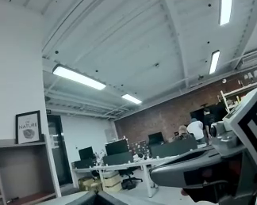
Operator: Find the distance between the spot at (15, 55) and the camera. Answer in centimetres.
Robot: 66.0 cm.
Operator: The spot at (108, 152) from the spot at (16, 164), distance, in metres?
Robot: 2.569 m.
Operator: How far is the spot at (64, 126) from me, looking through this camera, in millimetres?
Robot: 3685 mm.
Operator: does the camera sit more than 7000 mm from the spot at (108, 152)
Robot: No.
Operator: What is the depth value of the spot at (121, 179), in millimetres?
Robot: 3313 mm.
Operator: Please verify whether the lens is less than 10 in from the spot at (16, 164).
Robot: No.
